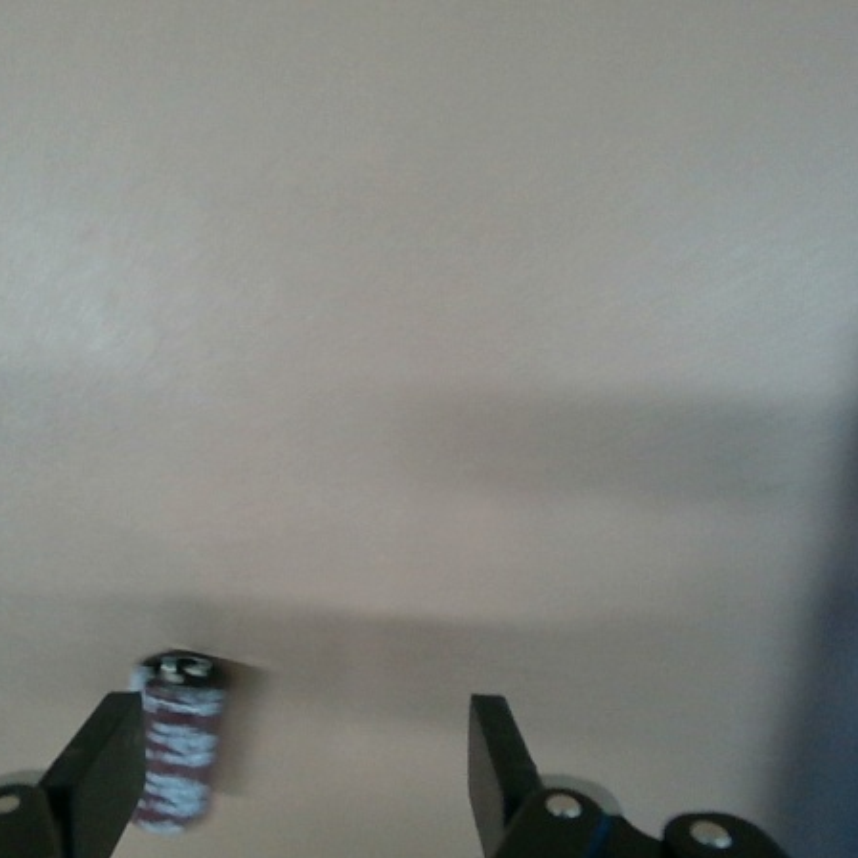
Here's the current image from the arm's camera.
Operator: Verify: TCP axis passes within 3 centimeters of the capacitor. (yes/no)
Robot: No
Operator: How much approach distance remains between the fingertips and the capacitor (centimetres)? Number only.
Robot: 5.8
